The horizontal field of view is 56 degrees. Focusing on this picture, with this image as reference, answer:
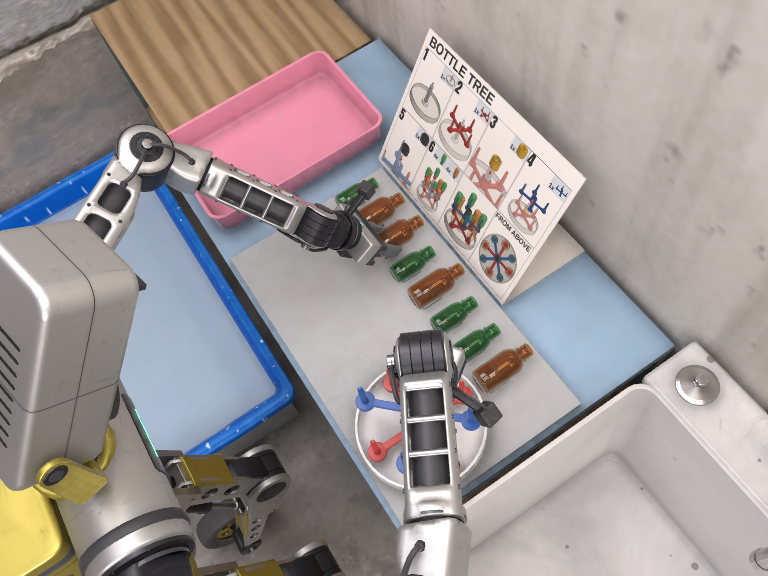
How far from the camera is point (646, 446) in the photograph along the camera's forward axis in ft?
4.199

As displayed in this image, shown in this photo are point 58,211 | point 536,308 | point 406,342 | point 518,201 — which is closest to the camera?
point 406,342

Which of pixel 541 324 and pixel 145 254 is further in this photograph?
pixel 145 254

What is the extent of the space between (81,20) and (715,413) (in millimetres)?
1871

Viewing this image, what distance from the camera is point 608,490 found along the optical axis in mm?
1387

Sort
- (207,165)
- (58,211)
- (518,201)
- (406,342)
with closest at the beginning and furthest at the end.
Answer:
(406,342) < (207,165) < (518,201) < (58,211)

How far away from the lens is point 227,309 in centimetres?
211.9

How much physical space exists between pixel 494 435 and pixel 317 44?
3.381ft

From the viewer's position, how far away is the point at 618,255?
125.7cm

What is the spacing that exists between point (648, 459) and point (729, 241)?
1.645 ft

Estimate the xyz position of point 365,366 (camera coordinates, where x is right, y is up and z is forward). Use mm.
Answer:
(-33, -140, 1283)

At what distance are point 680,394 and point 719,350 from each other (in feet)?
0.307

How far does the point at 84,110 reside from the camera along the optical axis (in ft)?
7.225

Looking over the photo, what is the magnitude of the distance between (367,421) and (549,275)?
43.3 cm

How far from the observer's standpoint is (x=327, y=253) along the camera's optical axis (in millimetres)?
1401

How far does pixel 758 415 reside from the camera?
1115 millimetres

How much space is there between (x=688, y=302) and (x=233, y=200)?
2.438 feet

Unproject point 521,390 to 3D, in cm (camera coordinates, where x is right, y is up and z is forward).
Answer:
(23.5, -17.5, 122.9)

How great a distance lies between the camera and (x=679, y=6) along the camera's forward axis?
2.657 feet

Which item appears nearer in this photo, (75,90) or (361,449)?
(361,449)

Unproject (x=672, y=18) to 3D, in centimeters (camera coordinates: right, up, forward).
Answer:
(33.2, 31.1, 83.0)

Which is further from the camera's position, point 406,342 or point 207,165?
point 207,165

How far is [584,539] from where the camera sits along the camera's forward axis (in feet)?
4.434
